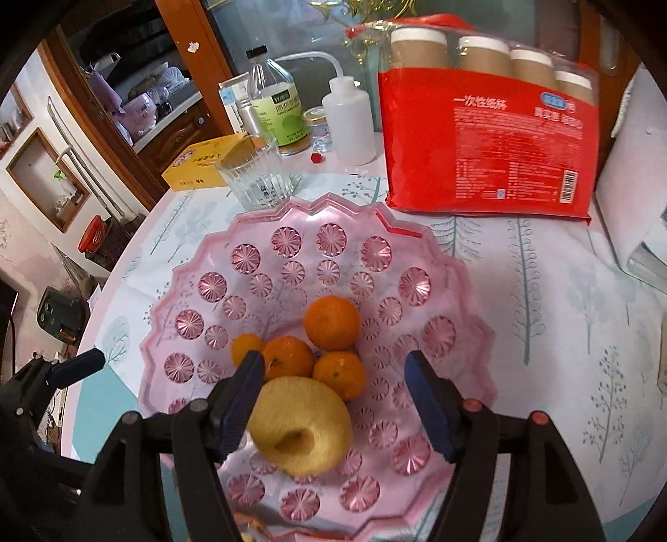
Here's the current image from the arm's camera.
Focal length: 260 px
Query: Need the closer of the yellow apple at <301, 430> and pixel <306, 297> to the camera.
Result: The yellow apple at <301, 430> is the nearer one.
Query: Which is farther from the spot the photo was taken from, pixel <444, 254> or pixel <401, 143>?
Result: Pixel <401, 143>, by depth.
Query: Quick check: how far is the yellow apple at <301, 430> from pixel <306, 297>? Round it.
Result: It's about 0.13m.
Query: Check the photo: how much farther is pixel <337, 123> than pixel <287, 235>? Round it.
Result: The gap is 0.05m.
